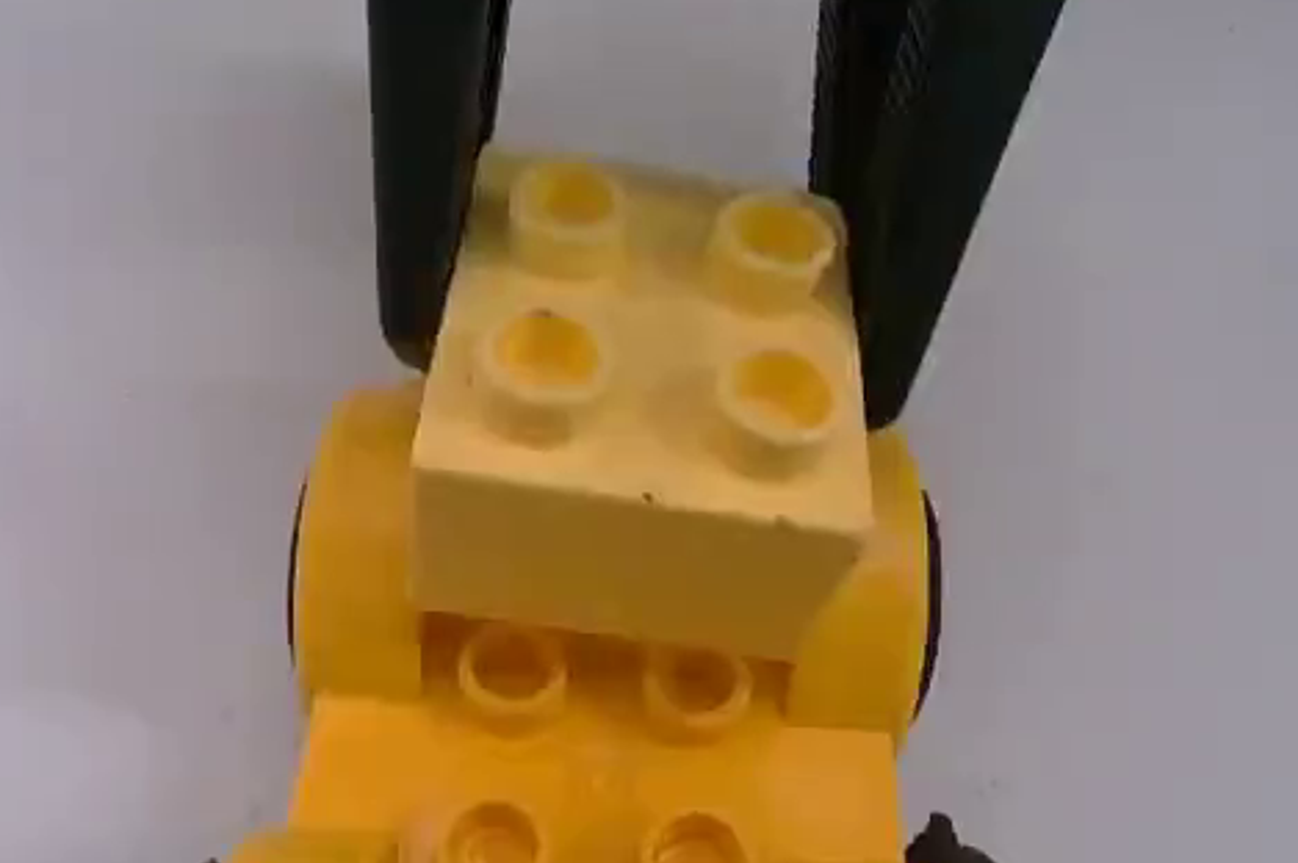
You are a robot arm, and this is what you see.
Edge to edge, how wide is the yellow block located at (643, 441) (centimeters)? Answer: 3.2 cm.
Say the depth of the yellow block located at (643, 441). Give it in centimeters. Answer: 7.8 cm.
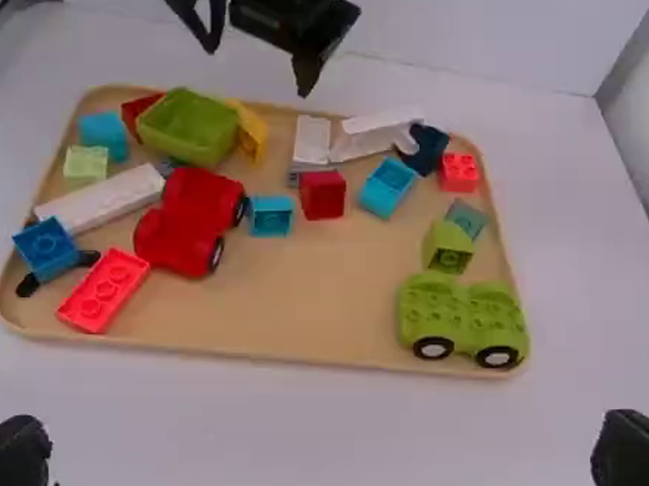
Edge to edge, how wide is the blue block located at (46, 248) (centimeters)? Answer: 3.2 cm.
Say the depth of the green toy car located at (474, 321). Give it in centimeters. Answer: 41.7 cm.
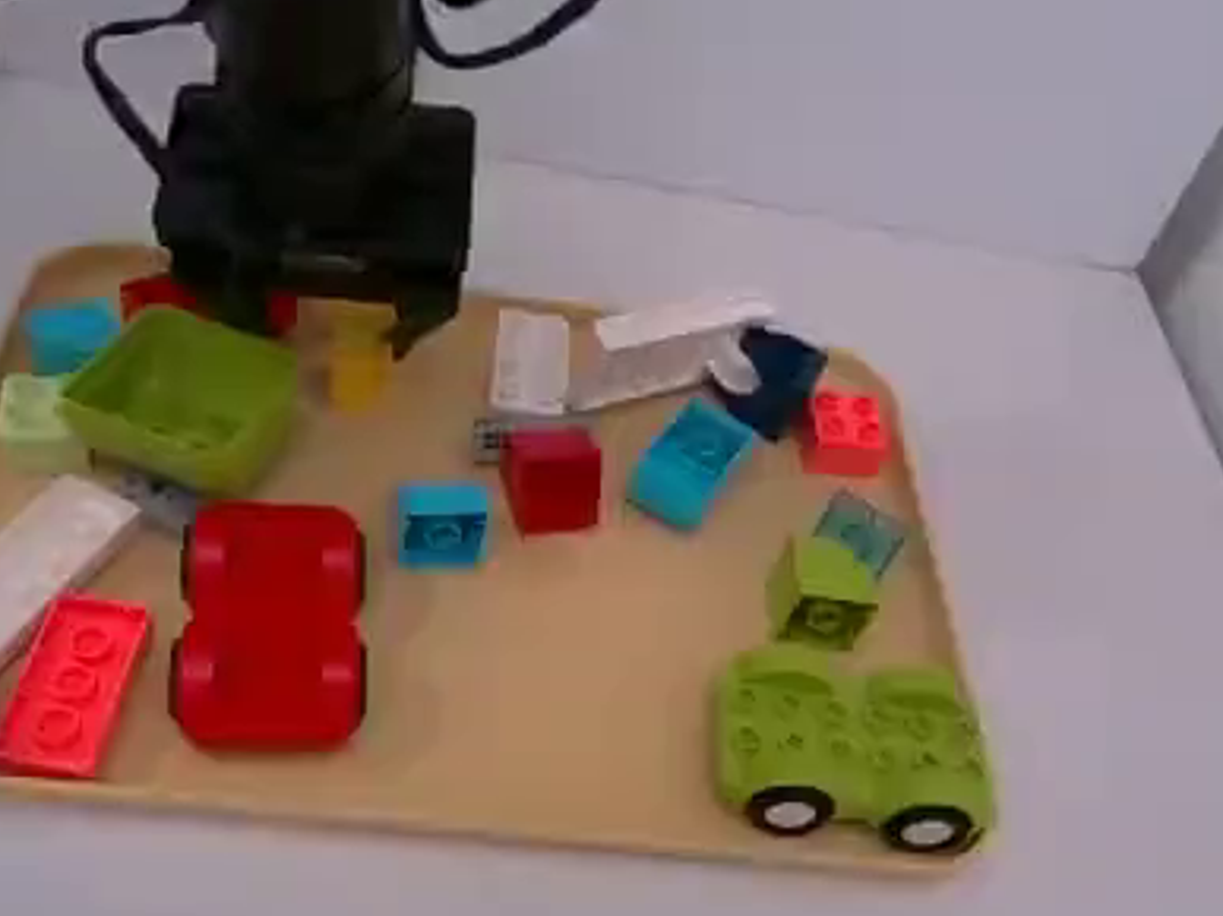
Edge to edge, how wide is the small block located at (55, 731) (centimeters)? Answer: 3.4 cm.
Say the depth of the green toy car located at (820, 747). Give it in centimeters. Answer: 41.4 cm.
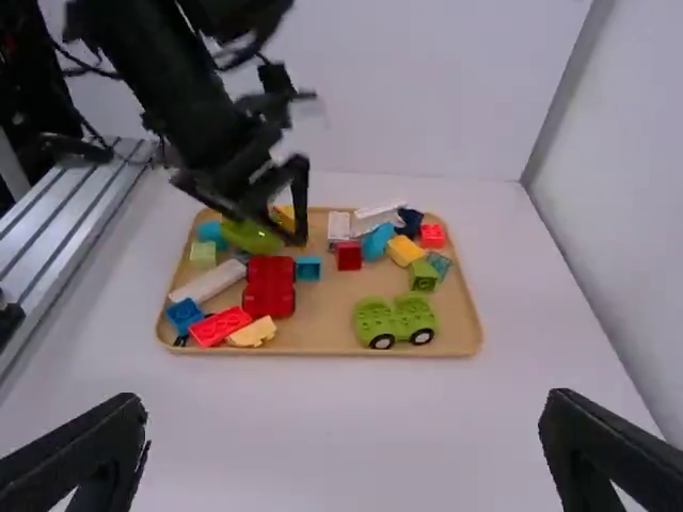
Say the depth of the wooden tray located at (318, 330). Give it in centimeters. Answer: 49.6 cm.
